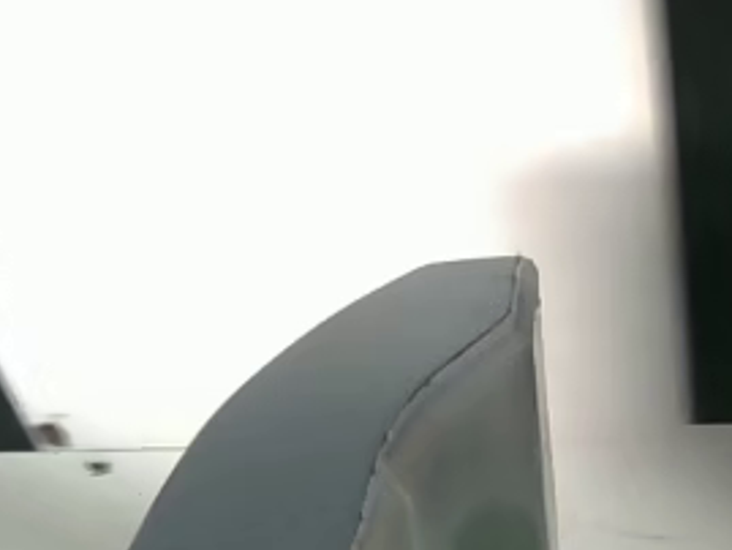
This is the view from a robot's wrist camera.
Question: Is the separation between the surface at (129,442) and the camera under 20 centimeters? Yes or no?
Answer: No.

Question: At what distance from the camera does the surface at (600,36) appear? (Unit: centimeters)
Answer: About 19.6 centimeters.

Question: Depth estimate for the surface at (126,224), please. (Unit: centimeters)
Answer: About 24.8 centimeters.

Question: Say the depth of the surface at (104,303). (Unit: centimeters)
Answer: About 26.1 centimeters.

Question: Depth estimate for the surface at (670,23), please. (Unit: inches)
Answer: About 7.5 inches.

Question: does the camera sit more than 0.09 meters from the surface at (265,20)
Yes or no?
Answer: Yes.

